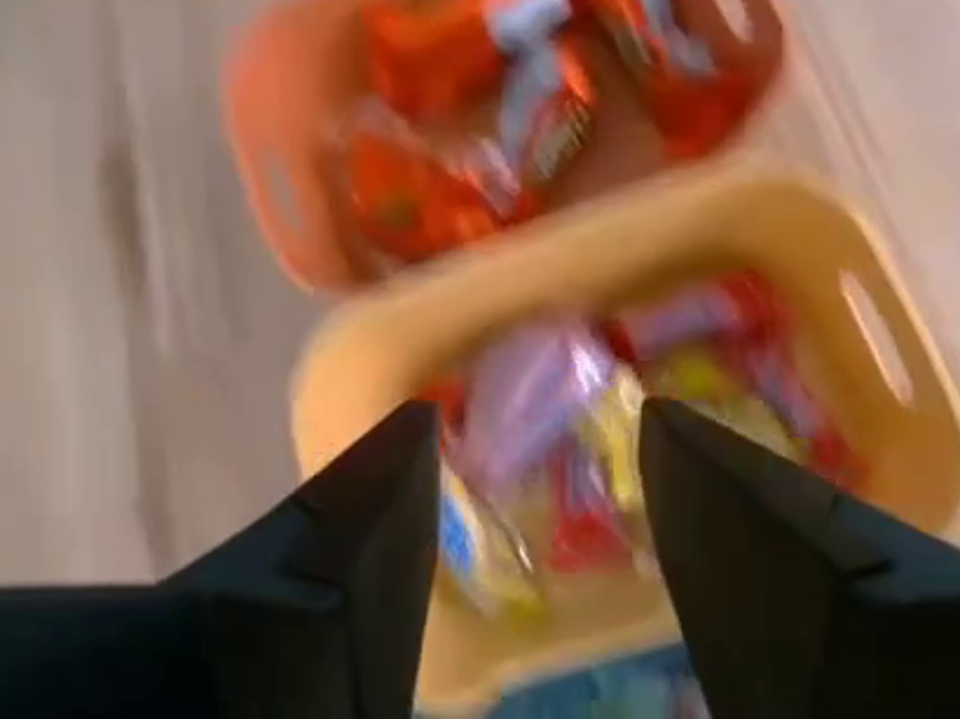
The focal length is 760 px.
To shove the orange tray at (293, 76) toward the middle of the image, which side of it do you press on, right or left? left
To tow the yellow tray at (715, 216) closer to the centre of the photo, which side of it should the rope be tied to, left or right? left
